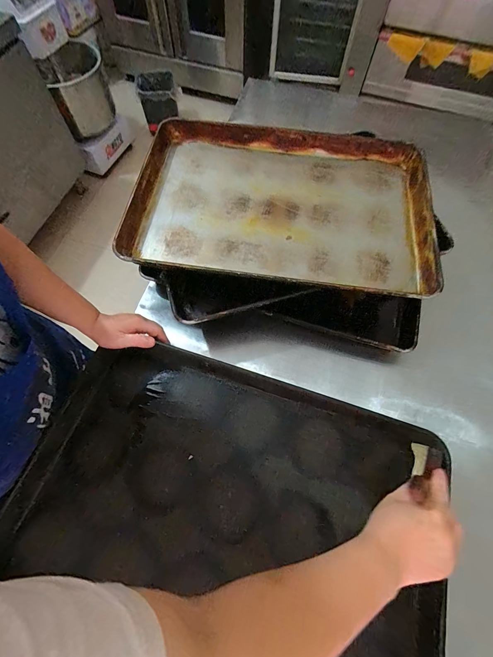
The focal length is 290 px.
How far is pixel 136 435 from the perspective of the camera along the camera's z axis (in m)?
0.496

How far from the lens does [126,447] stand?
0.486 metres

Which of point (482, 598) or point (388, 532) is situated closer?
point (388, 532)

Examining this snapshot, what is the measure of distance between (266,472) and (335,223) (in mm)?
503

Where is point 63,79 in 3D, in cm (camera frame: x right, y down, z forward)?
(-102.0, -138.6, 163.9)

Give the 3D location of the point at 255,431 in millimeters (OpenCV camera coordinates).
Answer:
(15, 178, 511)

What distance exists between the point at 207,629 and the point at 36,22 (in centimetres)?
234.2

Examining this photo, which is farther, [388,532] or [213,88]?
[213,88]

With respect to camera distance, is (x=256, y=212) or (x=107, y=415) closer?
(x=107, y=415)

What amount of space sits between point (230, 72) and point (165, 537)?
2.601 meters

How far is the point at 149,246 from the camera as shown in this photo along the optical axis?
0.599 meters

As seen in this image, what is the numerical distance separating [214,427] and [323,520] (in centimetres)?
21.7

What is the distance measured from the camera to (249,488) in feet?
1.528

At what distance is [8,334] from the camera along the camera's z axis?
0.830 feet

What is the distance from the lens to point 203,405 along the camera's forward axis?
20.69 inches

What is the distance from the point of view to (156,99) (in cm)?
204.1

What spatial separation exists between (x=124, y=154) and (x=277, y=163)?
185.0 cm

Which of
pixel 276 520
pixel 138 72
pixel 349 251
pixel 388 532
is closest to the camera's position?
pixel 388 532

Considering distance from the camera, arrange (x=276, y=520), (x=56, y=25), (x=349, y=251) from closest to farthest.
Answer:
(x=276, y=520)
(x=349, y=251)
(x=56, y=25)

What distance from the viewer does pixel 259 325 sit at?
637mm

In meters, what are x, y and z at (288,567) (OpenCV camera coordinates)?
(0.042, 0.239, 0.295)

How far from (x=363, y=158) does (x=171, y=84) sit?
6.597 ft

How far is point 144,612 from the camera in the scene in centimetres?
19.6
